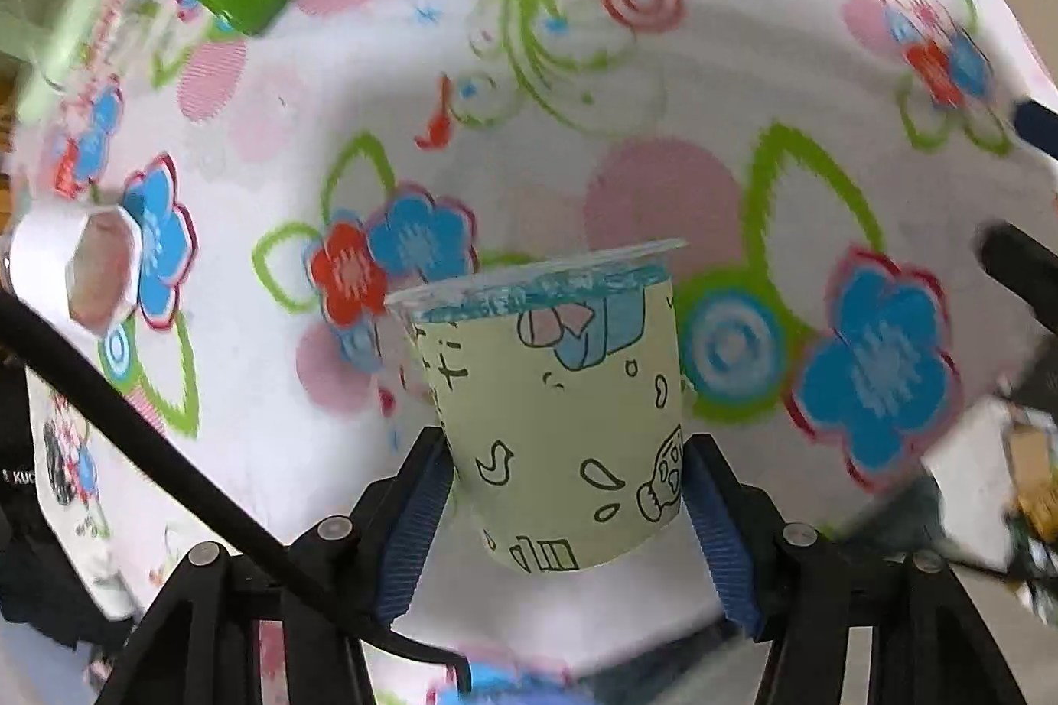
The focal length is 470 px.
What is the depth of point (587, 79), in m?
0.15
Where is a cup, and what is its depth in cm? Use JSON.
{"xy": [548, 396], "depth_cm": 8.9}
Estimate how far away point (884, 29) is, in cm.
14.3
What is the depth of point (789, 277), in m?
0.15
